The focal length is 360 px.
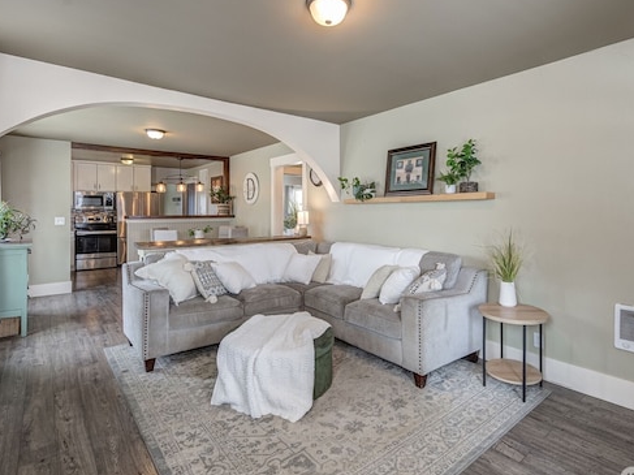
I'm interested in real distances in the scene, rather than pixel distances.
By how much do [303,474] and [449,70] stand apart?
2.98 m

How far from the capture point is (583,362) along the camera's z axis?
268cm

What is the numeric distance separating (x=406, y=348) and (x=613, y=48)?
8.28 feet

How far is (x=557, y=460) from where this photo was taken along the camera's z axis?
193cm

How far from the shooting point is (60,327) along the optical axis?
4046 millimetres

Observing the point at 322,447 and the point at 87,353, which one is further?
the point at 87,353

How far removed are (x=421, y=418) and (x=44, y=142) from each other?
6392 mm

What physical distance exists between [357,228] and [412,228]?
0.86 metres

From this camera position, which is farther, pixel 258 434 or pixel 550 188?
pixel 550 188

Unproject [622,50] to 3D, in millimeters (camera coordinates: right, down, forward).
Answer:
(2057, -1260, 2463)

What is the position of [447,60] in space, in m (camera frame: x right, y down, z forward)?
(0.97, -1.32, 2.73)

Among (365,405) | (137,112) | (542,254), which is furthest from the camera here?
(137,112)

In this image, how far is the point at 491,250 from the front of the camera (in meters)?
3.21

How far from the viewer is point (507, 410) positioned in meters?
2.40

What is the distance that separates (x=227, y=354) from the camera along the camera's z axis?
2.38 m

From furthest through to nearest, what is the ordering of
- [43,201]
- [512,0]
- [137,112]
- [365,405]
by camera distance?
[43,201] → [137,112] → [365,405] → [512,0]

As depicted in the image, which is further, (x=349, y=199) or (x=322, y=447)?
(x=349, y=199)

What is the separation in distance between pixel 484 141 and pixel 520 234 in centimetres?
88

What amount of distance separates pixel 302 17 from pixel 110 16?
1.12 m

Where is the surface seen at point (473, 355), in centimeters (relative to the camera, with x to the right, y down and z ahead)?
(138, 104, 320)

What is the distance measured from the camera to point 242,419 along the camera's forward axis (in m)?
2.25

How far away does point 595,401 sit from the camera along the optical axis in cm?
255

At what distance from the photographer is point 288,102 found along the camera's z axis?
3.74 m
